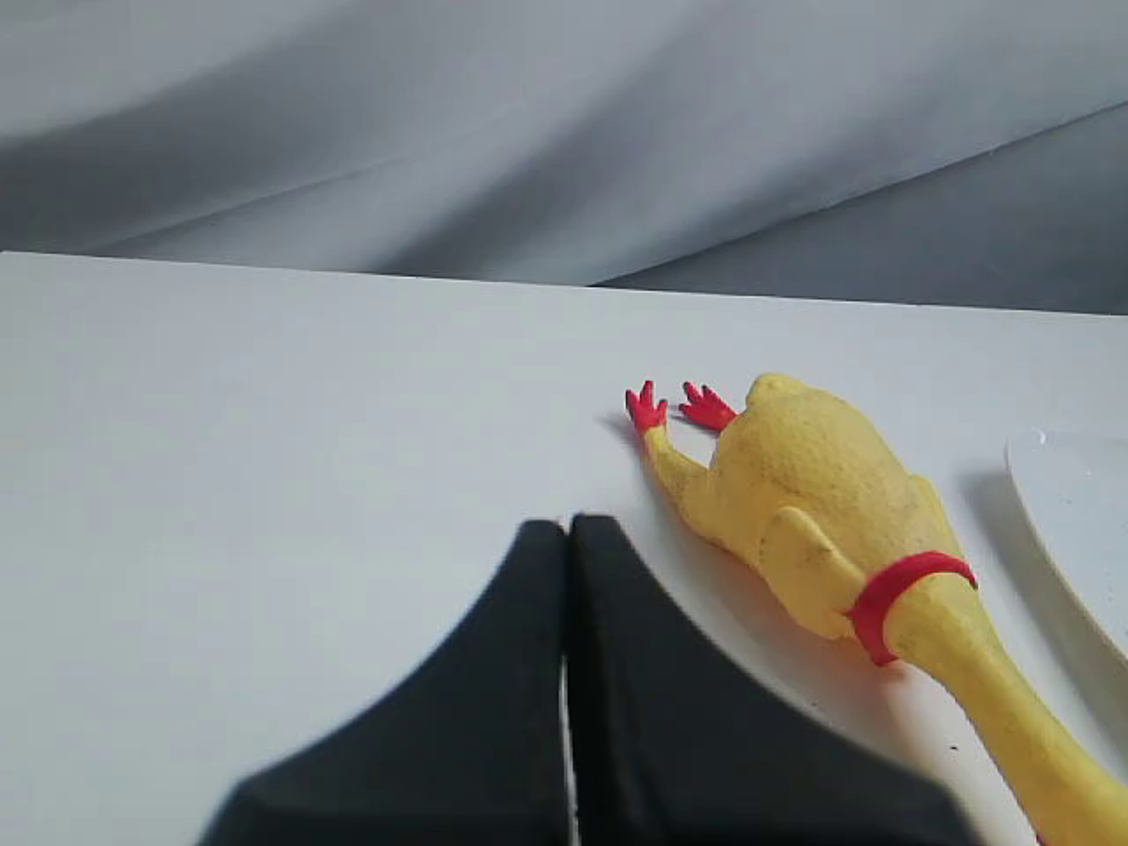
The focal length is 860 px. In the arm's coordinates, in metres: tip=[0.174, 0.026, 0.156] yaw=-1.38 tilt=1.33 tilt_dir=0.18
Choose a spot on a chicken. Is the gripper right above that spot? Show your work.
Chicken: pixel (822, 503)
Where the gripper would land: below the picture
Offset right in the picture ≈ 0.104 m
Offset up in the picture ≈ 0.171 m
Picture right, in the arm's axes = (cos(yaw), sin(yaw)) = (cos(-1.38), sin(-1.38)) = (0.190, -0.982)
Picture up, in the arm's axes = (-sin(yaw), cos(yaw)) = (0.982, 0.190)
Move = offset right × picture right + offset up × picture up = 0.104 × (0.190, -0.982) + 0.171 × (0.982, 0.190) = (0.188, -0.070) m
New position = tip + move = (0.174, 0.026) + (0.188, -0.070) = (0.362, -0.044) m
Distance to move = √(0.188² + (-0.070)²) = 0.201 m
Lined up (within 0.02 m)? 0.201 ≥ 0.02, so no
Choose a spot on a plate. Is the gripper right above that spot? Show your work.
Plate: pixel (1079, 529)
Where the gripper would land: below the picture
Offset right in the picture ≈ 0.250 m
Offset up in the picture ≈ 0.222 m
Picture right, in the arm's axes = (cos(yaw), sin(yaw)) = (cos(-1.38), sin(-1.38)) = (0.190, -0.982)
Picture up, in the arm's axes = (-sin(yaw), cos(yaw)) = (0.982, 0.190)
Move = offset right × picture right + offset up × picture up = 0.250 × (0.190, -0.982) + 0.222 × (0.982, 0.190) = (0.266, -0.203) m
New position = tip + move = (0.174, 0.026) + (0.266, -0.203) = (0.440, -0.177) m
Distance to move = √(0.266² + (-0.203)²) = 0.335 m
Lined up (within 0.02 m)? 0.335 ≥ 0.02, so no
